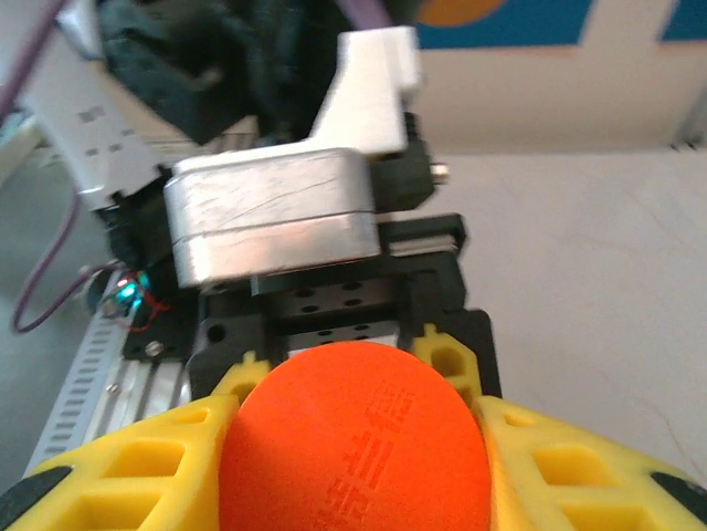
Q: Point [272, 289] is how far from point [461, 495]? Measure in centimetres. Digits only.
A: 8.8
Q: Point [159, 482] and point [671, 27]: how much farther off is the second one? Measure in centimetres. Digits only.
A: 53.7
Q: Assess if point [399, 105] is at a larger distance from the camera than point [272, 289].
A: No.
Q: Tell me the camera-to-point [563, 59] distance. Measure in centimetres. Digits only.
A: 62.8
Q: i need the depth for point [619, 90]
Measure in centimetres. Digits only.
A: 66.9
